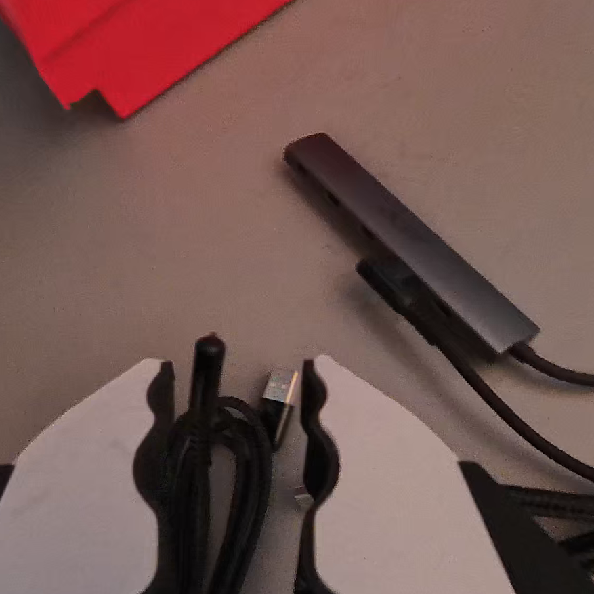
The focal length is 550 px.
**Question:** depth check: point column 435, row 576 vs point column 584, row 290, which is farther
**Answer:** My answer is point column 584, row 290.

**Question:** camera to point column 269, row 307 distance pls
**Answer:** About 22.4cm.

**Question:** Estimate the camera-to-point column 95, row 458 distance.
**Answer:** 8.9cm.

